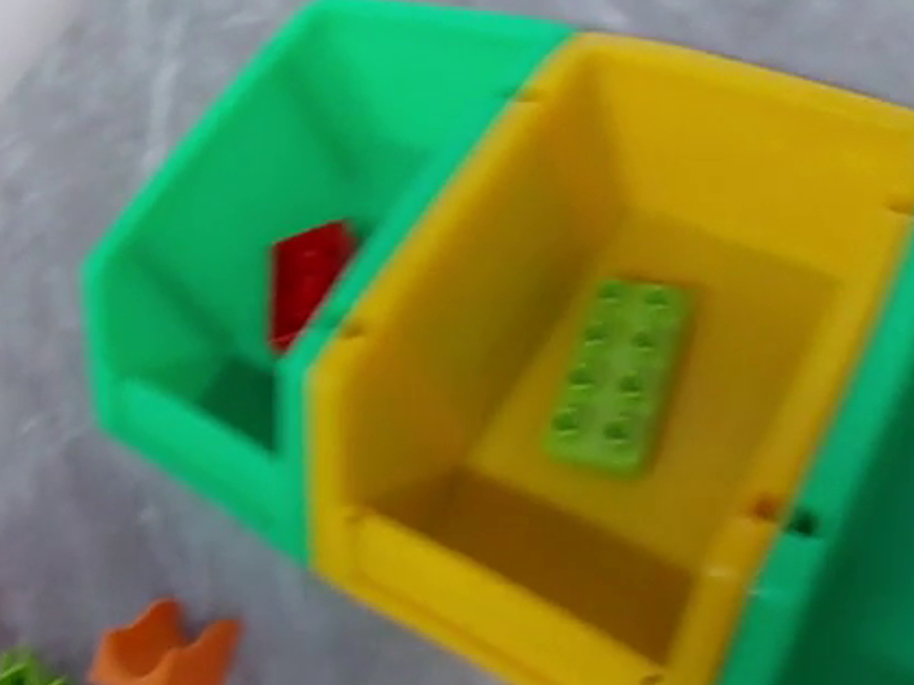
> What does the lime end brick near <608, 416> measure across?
roughly 3.2 centimeters
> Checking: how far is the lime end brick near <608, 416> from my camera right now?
It's about 27.9 centimeters away.
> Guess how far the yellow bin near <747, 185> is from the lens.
28.1 centimeters, roughly.
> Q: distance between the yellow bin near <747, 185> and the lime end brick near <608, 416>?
I'd say 8.7 centimeters.
